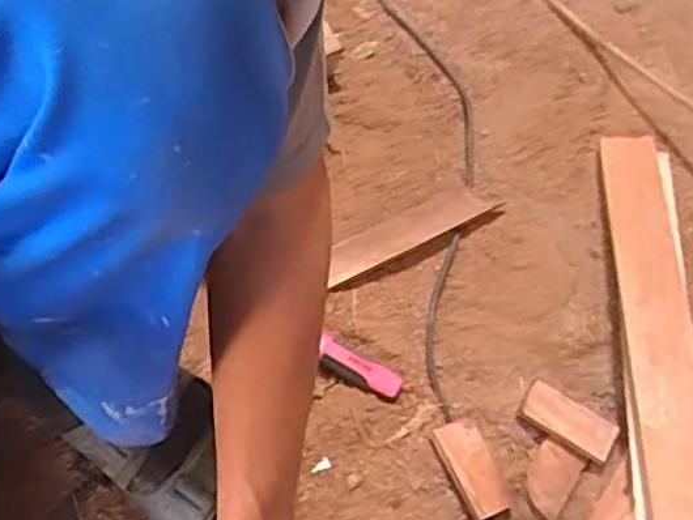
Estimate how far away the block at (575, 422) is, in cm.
63.3
